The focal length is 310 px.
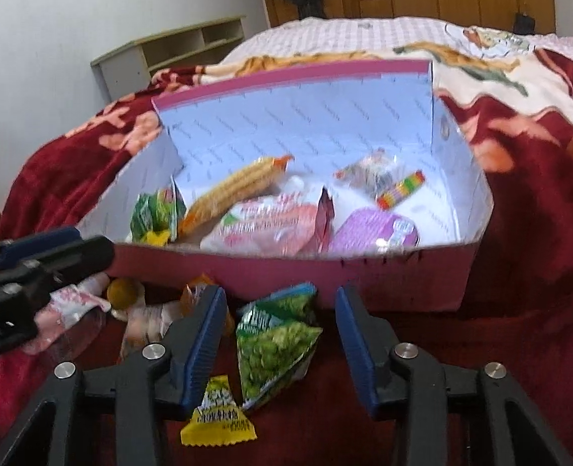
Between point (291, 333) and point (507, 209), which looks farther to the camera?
point (507, 209)

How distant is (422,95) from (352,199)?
0.339 ft

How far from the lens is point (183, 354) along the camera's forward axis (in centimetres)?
7.6

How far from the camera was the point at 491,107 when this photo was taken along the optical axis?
10.06 inches

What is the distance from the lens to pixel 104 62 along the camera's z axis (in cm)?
125.9

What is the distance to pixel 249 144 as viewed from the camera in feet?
0.988

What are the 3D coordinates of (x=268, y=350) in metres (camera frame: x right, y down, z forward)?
(-0.008, 0.052, 0.130)

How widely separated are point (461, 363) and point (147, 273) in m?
0.201

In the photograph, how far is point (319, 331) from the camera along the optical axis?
0.129 m

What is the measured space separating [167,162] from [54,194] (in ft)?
0.599

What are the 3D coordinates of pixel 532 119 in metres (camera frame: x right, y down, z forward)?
(0.239, -0.104, 0.213)

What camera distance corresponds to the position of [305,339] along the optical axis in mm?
128

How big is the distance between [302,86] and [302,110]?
2.5cm

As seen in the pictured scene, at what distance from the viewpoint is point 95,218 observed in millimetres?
229

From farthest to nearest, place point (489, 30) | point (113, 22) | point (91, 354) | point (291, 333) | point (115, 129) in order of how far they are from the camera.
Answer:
point (113, 22), point (489, 30), point (115, 129), point (91, 354), point (291, 333)

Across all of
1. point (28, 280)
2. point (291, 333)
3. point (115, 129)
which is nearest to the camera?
point (28, 280)

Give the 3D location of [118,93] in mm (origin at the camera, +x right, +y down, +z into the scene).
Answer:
(-919, -747, 1378)

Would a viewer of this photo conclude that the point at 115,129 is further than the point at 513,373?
Yes

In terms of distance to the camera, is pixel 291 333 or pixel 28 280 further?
pixel 291 333

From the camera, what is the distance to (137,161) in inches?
10.81

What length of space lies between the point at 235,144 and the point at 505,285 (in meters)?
0.270

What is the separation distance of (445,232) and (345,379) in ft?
0.368

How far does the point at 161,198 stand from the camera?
226mm
